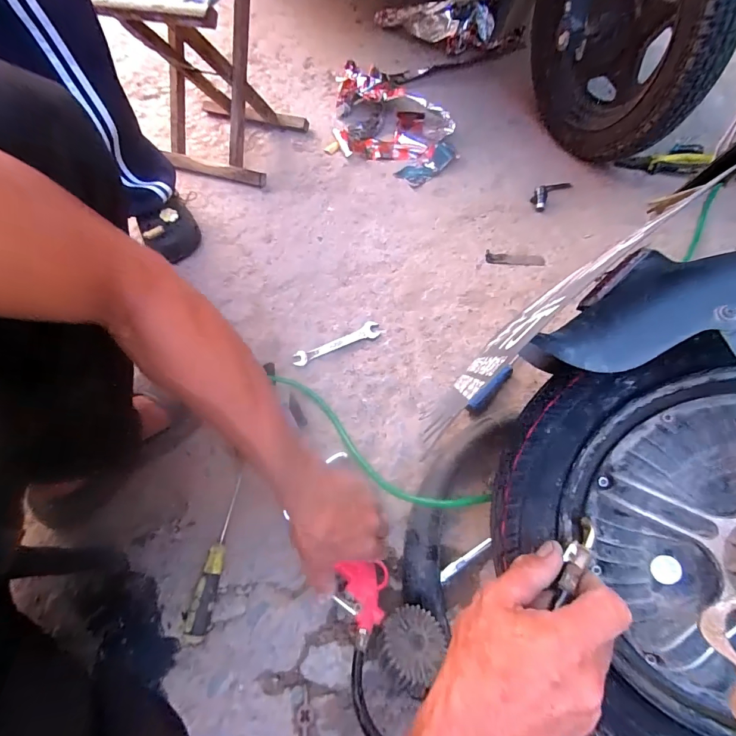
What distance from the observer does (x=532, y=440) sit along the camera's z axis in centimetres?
31.0

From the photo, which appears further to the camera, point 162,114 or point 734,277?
point 162,114

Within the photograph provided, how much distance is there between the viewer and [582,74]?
2.585ft

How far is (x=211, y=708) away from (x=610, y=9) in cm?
122.2

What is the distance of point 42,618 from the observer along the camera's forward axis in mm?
439

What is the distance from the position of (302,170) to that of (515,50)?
0.72 metres

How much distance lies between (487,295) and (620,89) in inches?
21.22

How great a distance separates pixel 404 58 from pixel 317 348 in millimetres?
1049

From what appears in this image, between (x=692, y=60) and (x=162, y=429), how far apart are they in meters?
0.95

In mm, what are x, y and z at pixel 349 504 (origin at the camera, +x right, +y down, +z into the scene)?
(-18, 134, 371)

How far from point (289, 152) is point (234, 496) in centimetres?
81.6

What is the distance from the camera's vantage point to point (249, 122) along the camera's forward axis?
975 millimetres

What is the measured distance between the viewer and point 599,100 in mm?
799

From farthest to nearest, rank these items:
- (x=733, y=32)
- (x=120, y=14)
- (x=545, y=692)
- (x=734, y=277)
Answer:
(x=120, y=14) → (x=733, y=32) → (x=734, y=277) → (x=545, y=692)

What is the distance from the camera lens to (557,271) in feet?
2.24

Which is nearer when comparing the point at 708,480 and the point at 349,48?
the point at 708,480

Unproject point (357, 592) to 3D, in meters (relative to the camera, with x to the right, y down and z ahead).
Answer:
(-0.012, 0.255, 0.429)

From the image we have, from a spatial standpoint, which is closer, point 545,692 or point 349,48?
point 545,692

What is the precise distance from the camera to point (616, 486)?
0.940ft

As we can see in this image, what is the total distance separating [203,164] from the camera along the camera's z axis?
2.922 ft

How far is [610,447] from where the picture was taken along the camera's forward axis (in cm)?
30.2

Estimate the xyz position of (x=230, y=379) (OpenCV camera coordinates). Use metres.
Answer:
(-0.118, 0.009, 0.323)

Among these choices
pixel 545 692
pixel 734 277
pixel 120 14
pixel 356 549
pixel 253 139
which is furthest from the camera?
pixel 253 139
